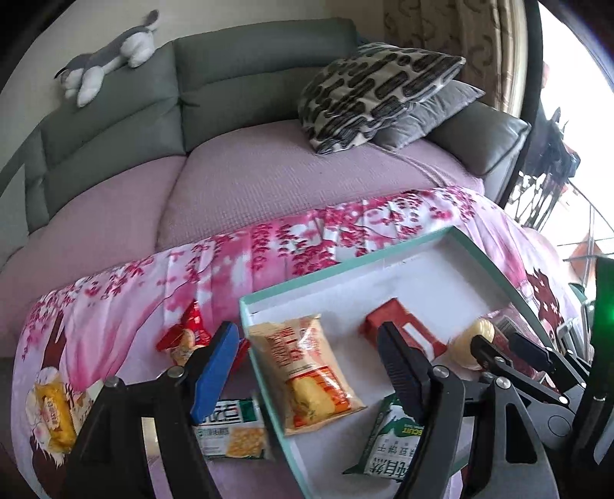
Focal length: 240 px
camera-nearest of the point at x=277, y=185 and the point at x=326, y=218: the point at x=326, y=218
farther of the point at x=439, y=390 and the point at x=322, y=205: the point at x=322, y=205
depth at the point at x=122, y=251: 35.3 cm
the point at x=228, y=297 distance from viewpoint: 25.2 cm
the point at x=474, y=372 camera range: 17.3 cm
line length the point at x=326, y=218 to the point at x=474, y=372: 27.3 cm
